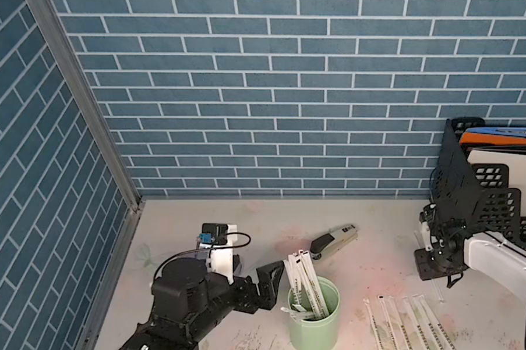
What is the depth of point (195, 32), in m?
0.906
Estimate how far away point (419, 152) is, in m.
1.148
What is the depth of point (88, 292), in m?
1.042
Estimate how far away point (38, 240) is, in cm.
85.8
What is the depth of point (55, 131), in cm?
91.7
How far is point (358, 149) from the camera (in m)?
1.147
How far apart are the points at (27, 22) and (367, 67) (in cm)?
68.8
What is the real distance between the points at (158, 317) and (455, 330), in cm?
67.3
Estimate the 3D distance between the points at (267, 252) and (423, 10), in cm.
65.7
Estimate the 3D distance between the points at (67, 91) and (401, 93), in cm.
76.5
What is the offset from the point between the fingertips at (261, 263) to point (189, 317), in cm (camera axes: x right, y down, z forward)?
-6.6, 5.9, -19.2
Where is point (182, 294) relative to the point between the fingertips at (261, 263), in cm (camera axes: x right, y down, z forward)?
-6.8, 2.6, -21.3
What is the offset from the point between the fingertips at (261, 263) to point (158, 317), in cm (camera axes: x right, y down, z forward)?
-10.5, 5.9, -19.3
